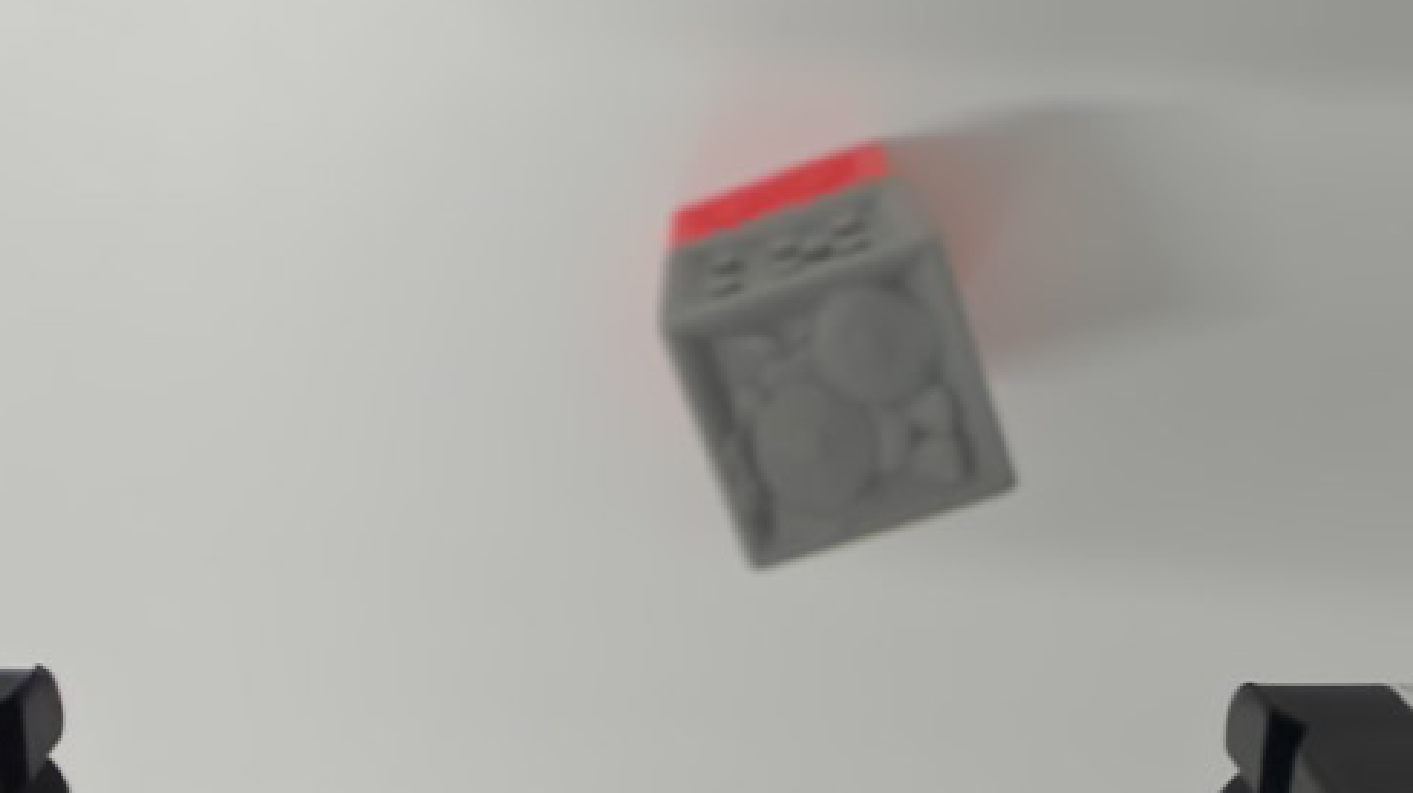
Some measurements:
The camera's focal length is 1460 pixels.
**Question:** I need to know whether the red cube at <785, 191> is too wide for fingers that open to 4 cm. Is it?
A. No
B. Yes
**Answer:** B

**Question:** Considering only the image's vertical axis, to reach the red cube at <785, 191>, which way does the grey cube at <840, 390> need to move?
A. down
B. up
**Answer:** B

